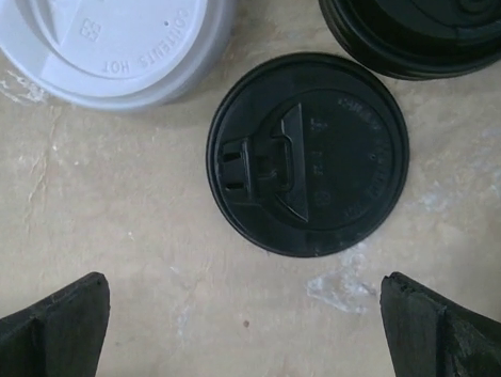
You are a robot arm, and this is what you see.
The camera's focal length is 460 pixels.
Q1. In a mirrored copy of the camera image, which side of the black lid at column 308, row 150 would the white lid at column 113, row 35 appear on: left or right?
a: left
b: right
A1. b

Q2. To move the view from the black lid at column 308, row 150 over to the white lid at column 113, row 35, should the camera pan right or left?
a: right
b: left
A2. b

